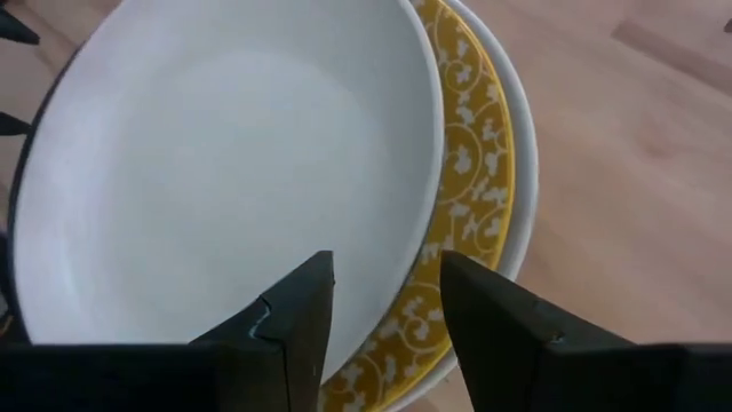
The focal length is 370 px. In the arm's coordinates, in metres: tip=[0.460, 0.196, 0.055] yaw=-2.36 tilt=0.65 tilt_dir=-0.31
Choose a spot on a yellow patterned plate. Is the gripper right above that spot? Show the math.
Yellow patterned plate: pixel (405, 347)
Spot straight below the gripper: (418, 269)
Error right in the image ~ -0.005 m
Error up in the image ~ -0.026 m
Image right, in the arm's axes = (cos(yaw), sin(yaw)) = (cos(-2.36), sin(-2.36)) = (-0.710, -0.704)
Image up, in the arm's axes = (-sin(yaw), cos(yaw)) = (0.704, -0.710)
Move = error right * image right + error up * image up = -0.005 * (-0.710, -0.704) + (-0.026) * (0.704, -0.710) = (-0.015, 0.022) m
Target = tip + move = (0.460, 0.196) + (-0.015, 0.022) = (0.445, 0.218) m
Length of the move = sqrt((-0.015)**2 + 0.022**2) = 0.027 m
Lined up (within 0.02 m)? 0.027 >= 0.02, so no
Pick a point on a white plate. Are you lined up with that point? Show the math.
White plate: pixel (237, 149)
Spot straight below the gripper: (418, 269)
Error right in the image ~ -0.078 m
Error up in the image ~ 0.052 m
Image right, in the arm's axes = (cos(yaw), sin(yaw)) = (cos(-2.36), sin(-2.36)) = (-0.710, -0.704)
Image up, in the arm's axes = (-sin(yaw), cos(yaw)) = (0.704, -0.710)
Move = error right * image right + error up * image up = -0.078 * (-0.710, -0.704) + 0.052 * (0.704, -0.710) = (0.092, 0.018) m
Target = tip + move = (0.460, 0.196) + (0.092, 0.018) = (0.552, 0.214) m
Length of the move = sqrt(0.092**2 + 0.018**2) = 0.094 m
Lined up (within 0.02 m)? 0.094 >= 0.02, so no
